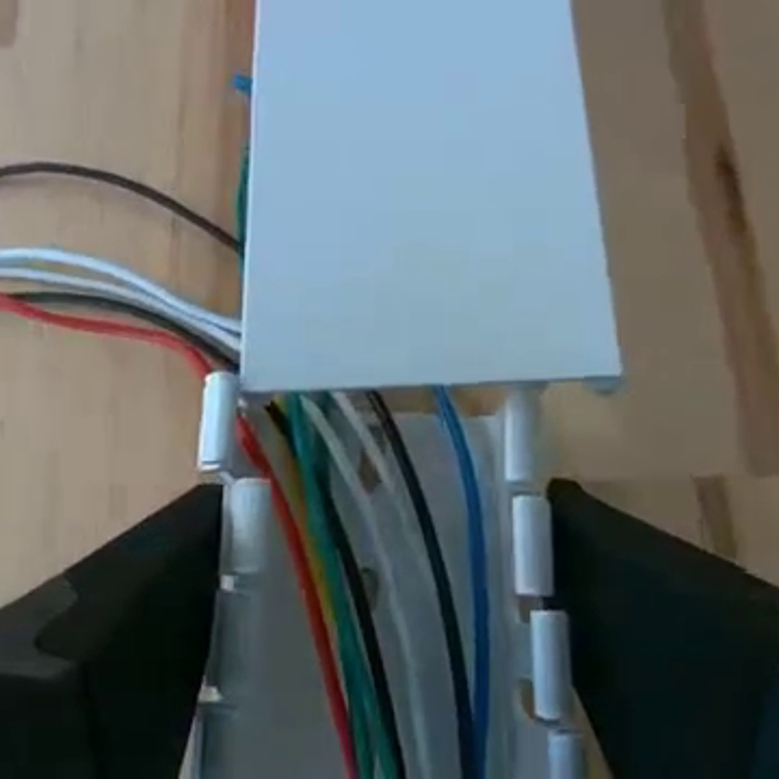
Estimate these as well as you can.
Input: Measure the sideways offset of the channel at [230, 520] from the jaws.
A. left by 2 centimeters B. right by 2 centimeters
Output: A
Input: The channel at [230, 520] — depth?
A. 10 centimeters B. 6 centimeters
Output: A
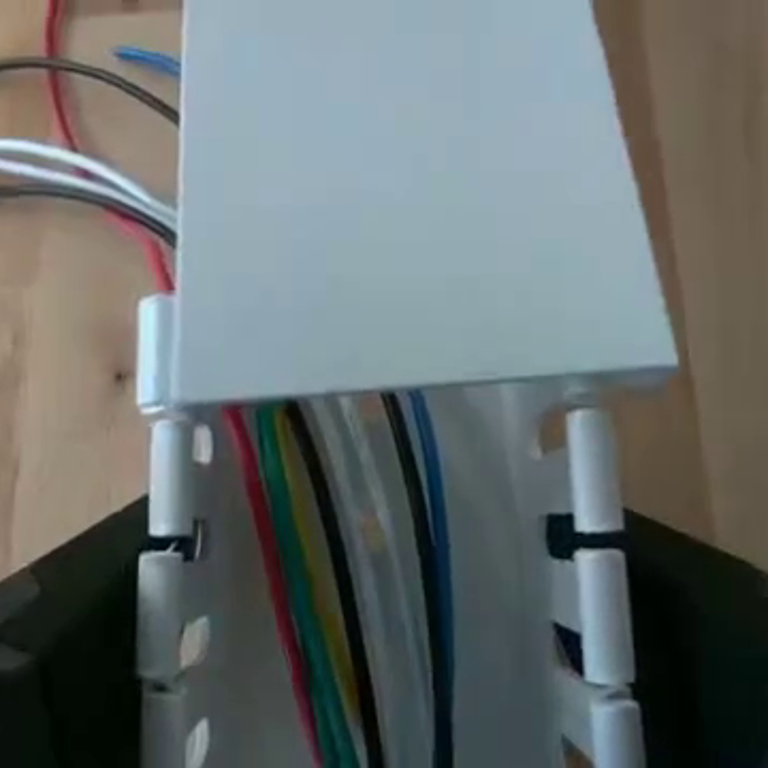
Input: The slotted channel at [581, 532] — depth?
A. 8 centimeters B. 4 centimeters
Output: A
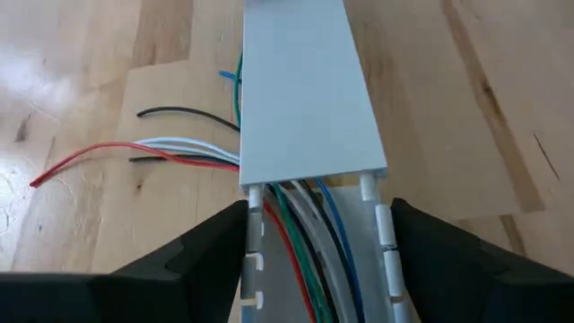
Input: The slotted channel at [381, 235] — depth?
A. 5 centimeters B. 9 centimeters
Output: B
